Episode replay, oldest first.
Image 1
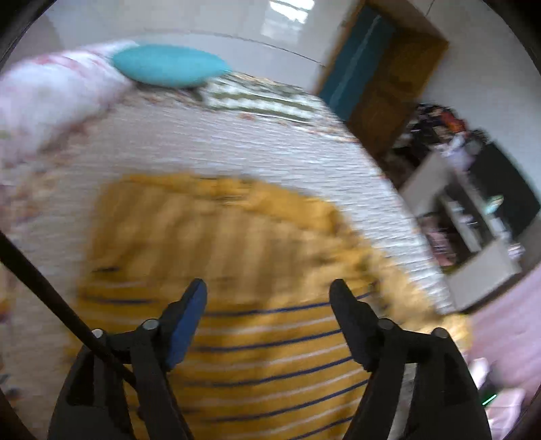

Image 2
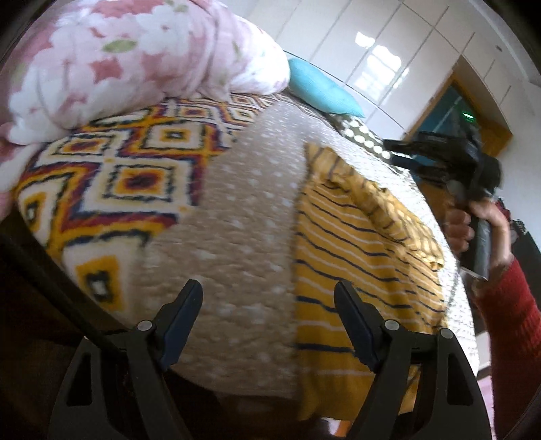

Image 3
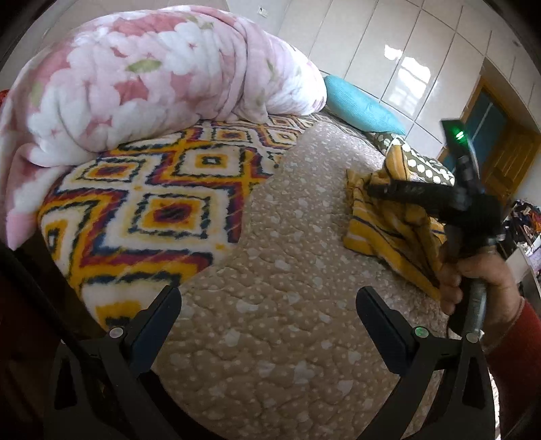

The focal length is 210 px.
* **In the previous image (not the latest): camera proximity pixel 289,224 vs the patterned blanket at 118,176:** The patterned blanket at 118,176
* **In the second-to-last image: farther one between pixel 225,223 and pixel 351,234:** Pixel 351,234
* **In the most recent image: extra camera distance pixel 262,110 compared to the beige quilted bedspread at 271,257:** 23.1 centimeters
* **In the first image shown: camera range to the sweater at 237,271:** 26.0 centimeters
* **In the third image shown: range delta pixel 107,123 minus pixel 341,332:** 3.6 centimeters
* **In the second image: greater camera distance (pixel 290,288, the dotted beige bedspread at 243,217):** The dotted beige bedspread at 243,217
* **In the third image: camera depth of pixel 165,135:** 30.6 centimeters
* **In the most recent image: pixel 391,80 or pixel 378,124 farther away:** Pixel 391,80
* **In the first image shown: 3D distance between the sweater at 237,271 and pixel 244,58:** 202.3 centimeters
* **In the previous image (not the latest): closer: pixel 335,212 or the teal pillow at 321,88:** Pixel 335,212
